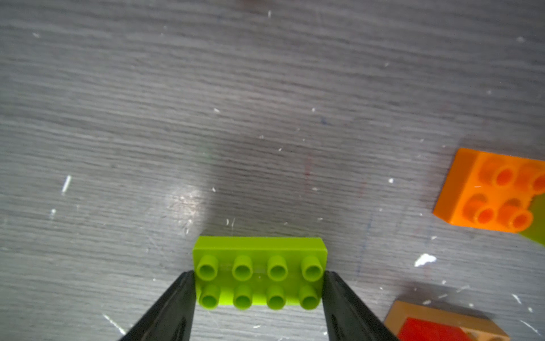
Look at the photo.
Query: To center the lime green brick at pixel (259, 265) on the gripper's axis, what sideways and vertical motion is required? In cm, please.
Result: 0.3 cm to the left, 1.2 cm up
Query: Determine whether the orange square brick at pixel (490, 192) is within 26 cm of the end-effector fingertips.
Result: Yes
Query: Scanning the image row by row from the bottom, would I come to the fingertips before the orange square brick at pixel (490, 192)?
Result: Yes
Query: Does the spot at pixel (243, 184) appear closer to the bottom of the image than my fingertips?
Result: No
